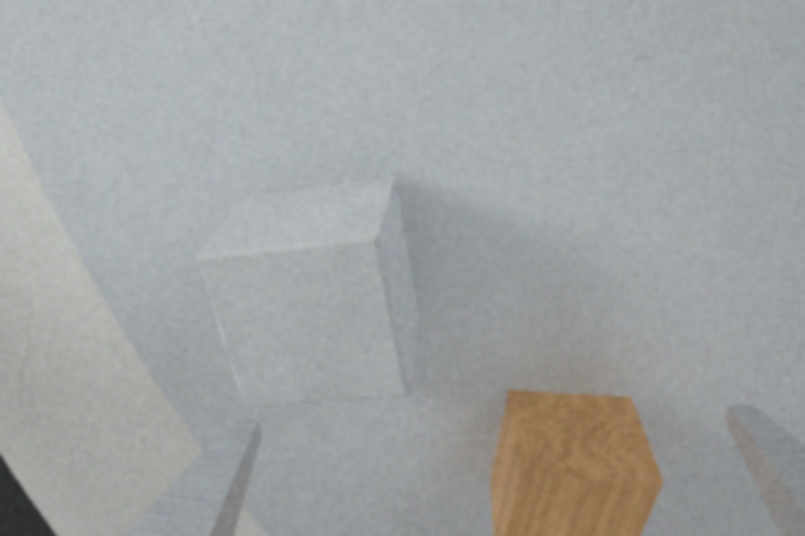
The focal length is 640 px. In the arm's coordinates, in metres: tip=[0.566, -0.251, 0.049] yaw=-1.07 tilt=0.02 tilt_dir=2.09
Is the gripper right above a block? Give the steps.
Block: pixel (571, 483)
Going straight down, the gripper lands at: (485, 275)
Error right in the image ≈ 0.023 m
Error up in the image ≈ -0.045 m
Image right, in the arm's axes = (cos(yaw), sin(yaw)) = (cos(-1.07), sin(-1.07)) = (0.480, -0.877)
Image up, in the arm's axes = (-sin(yaw), cos(yaw)) = (0.877, 0.480)
Move = error right × image right + error up × image up = 0.023 × (0.480, -0.877) + (-0.045) × (0.877, 0.480) = (-0.028, -0.042) m
Target = tip + move = (0.566, -0.251) + (-0.028, -0.042) = (0.538, -0.293) m
Length of the move = √((-0.028)² + (-0.042)²) = 0.050 m
Lined up (within 0.02 m)? 0.050 ≥ 0.02, so no
